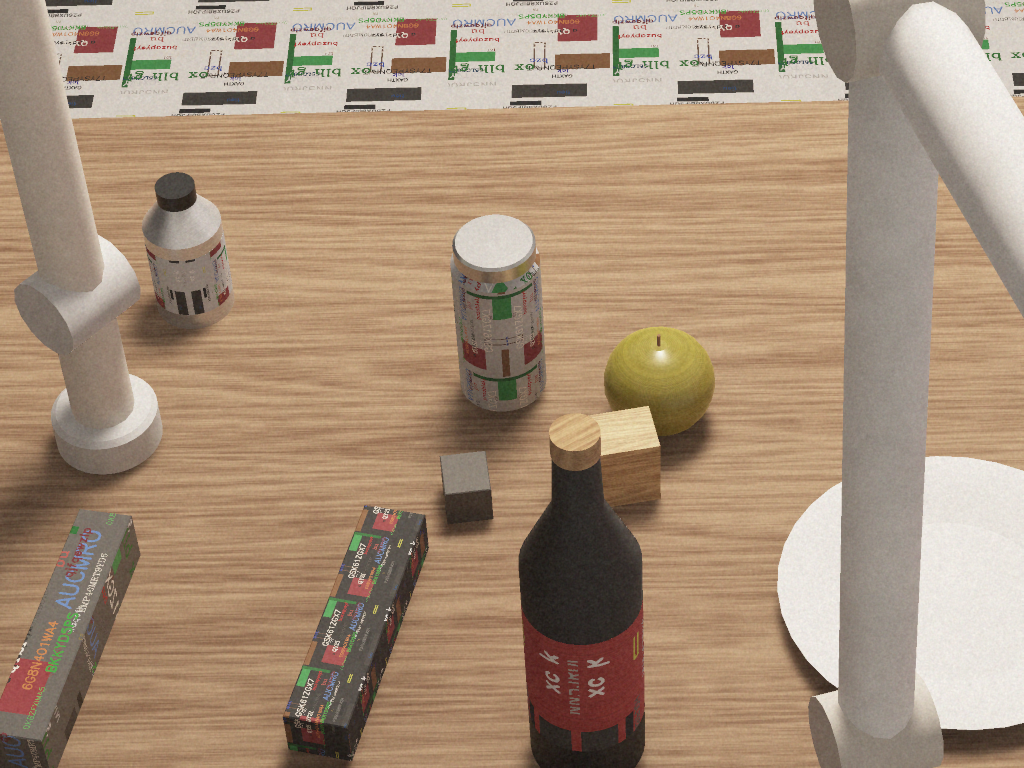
Camera-to-block seen at (x=466, y=487) range in meters? -> 1.87
I want to know how far point (x=1017, y=431) is from the camera. Measure in meters. -> 1.93
From where this photo was taken, how far away is the jar seen at (x=498, y=312) in meters? -> 1.88
